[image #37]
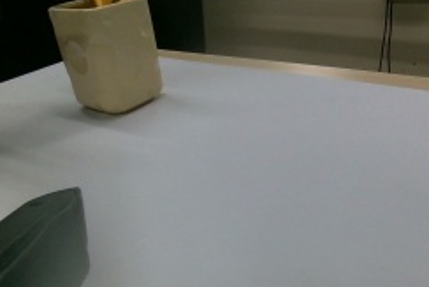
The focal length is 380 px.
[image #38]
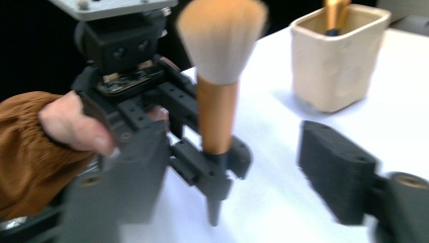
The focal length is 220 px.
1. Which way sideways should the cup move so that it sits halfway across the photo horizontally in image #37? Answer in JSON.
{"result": "right"}
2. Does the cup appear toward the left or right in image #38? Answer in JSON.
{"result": "right"}
